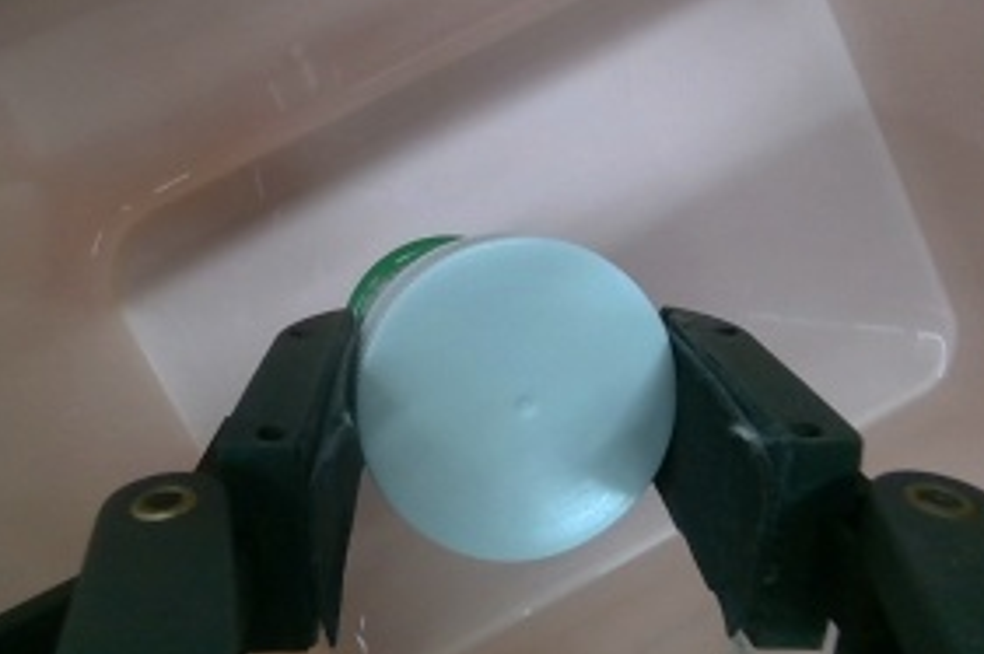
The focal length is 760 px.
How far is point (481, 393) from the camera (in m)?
0.093
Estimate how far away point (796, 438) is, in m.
0.072
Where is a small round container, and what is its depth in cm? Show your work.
Position in the image: (516, 403)
Edge pixels: (516, 239), (516, 561)
Span in pixels = 561 - 239 = 322 px
True span ≈ 4.0 cm
Distance from the camera = focal length × true span / span in pixels = 760 × 4.0 / 322 = 9.4 cm
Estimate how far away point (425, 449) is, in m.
0.093
